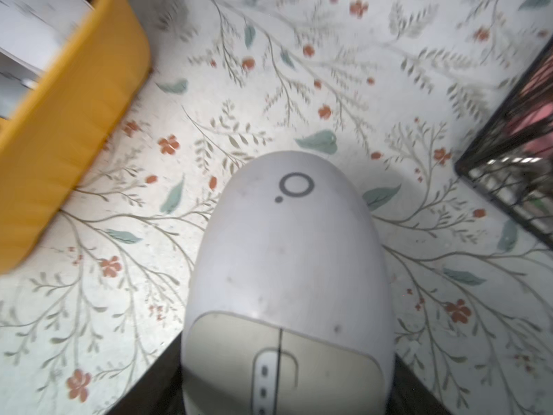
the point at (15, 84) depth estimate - 171 millimeters
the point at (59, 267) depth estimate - 176 millimeters
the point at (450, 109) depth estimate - 183 millimeters
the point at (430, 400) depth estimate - 64 millimeters
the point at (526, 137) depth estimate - 119 millimeters
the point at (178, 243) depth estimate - 175 millimeters
